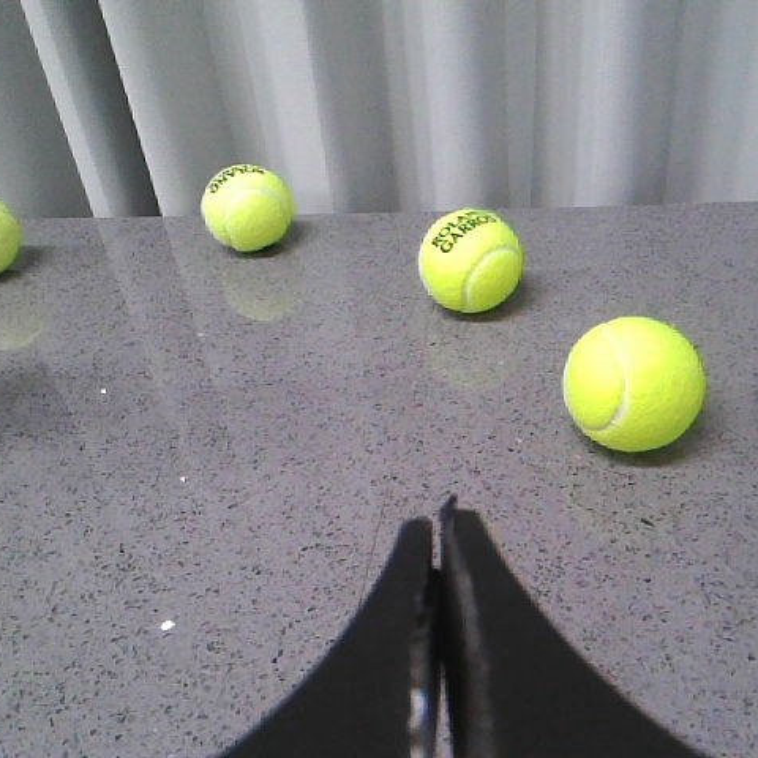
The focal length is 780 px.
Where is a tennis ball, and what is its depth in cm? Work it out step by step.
Pixel: (634, 379)
Endpoints: (562, 383), (705, 383)
Apparent size = 705 - 562 = 143 px
Actual size: about 6.6 cm
Depth = focal length * actual size / apparent size = 780 * 6.6 / 143 = 36.0 cm
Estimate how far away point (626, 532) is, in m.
0.348
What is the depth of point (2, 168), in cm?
71.4
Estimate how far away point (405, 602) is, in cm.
8.7
